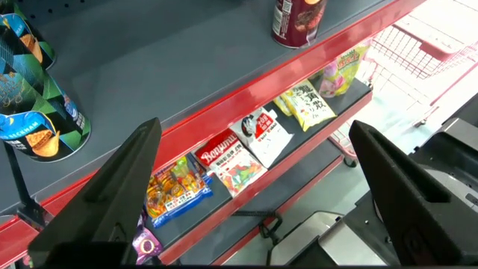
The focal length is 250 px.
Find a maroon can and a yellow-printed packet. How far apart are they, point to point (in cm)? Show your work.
Maroon can: at (297, 13), depth ≈ 31.1 cm
Yellow-printed packet: at (308, 105), depth ≈ 80.3 cm
Gap in the image plane ≈ 15.9 cm
Depth gap = 80.3 - 31.1 = 49.2 cm
Distance = √(gap in the image plane² + depth gap²) = √(15.9² + 49.2²) = 51.7 cm
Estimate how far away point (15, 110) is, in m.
0.193
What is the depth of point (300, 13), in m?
0.311
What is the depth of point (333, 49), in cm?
37.7
